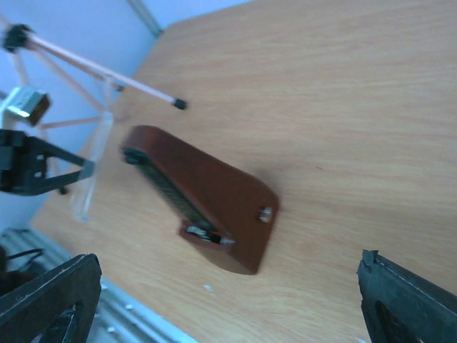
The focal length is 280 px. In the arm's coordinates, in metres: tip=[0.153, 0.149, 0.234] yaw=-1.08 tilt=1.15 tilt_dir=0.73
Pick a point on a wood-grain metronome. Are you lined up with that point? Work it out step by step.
Wood-grain metronome: at (227, 209)
Going straight down, the gripper lands at: (345, 336)
Gap right in the image ≈ -0.074 m
Gap up in the image ≈ 0.106 m
Image right, in the arm's axes = (cos(yaw), sin(yaw)) = (cos(-1.08), sin(-1.08)) = (0.471, -0.882)
Image up, in the arm's axes = (-sin(yaw), cos(yaw)) = (0.882, 0.471)
Move = gap right * image right + gap up * image up = -0.074 * (0.471, -0.882) + 0.106 * (0.882, 0.471) = (0.059, 0.115) m
Target = tip + move = (0.153, 0.149) + (0.059, 0.115) = (0.212, 0.264) m
Distance to move = sqrt(0.059^2 + 0.115^2) = 0.129 m
Lined up (within 0.02 m)? 0.129 >= 0.02, so no
